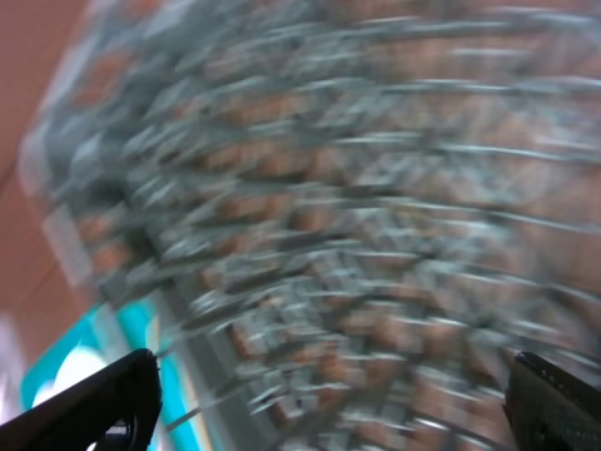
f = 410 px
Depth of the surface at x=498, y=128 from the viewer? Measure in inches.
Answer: It's about 9.4 inches away.
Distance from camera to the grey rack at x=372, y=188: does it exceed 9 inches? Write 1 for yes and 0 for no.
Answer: 1
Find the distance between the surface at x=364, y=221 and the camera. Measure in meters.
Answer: Looks like 0.299 meters.
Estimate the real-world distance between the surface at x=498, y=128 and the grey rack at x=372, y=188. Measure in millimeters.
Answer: That's roughly 94 millimeters.
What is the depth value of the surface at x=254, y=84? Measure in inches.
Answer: About 13.7 inches.
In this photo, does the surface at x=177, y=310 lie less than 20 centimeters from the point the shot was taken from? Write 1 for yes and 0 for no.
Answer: 0
